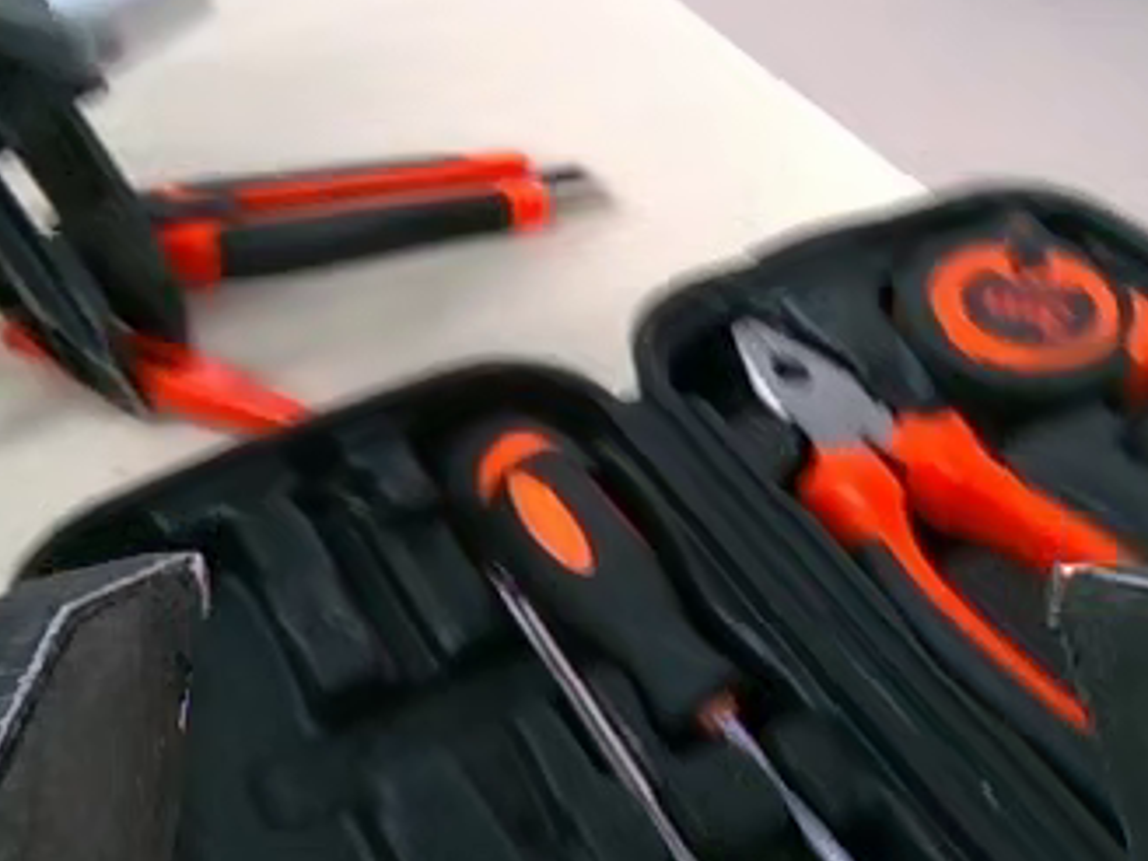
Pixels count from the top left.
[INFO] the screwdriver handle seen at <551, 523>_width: 3 cm
